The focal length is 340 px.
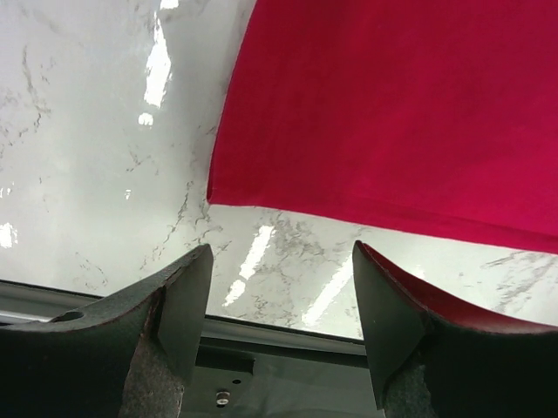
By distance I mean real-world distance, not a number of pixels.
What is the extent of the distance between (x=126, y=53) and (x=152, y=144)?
3.5 cm

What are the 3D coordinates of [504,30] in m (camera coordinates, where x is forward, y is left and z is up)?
(0.120, -0.078, 0.064)

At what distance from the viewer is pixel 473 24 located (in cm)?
11.8

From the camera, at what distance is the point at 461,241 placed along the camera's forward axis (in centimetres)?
19.0

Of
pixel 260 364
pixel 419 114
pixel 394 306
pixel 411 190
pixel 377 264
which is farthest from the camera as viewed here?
pixel 260 364

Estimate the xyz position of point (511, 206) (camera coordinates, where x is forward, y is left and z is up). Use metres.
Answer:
(0.174, -0.117, 0.002)

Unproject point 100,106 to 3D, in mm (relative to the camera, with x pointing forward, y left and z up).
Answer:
(129, 70, 39)

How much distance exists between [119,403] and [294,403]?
0.256 m

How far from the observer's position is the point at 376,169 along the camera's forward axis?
153 millimetres

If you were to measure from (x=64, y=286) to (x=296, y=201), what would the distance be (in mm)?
138

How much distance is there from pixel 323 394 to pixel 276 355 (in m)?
0.076

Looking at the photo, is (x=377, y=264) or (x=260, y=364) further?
(x=260, y=364)

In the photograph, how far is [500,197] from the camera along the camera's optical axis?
0.169 meters

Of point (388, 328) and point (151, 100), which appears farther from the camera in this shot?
point (151, 100)

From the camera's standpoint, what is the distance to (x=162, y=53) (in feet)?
0.391

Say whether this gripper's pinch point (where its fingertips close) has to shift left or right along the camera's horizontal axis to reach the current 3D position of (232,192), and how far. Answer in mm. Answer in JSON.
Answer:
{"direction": "left", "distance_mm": 21}

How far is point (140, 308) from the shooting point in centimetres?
8.1

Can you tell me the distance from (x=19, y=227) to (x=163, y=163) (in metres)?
0.081

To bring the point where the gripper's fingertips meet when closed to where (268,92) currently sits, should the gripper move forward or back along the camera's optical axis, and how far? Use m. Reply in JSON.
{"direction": "back", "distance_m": 0.021}

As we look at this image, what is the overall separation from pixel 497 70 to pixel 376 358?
116mm

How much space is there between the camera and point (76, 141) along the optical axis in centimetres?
13.6

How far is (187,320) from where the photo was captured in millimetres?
113

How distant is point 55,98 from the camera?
126 millimetres

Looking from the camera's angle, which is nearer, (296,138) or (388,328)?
(388,328)

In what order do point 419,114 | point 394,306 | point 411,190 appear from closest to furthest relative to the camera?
point 394,306 → point 419,114 → point 411,190

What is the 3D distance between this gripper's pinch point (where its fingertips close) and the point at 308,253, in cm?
4.1

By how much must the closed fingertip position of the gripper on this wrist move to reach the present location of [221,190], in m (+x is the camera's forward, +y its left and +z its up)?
(0.000, 0.025, 0.027)
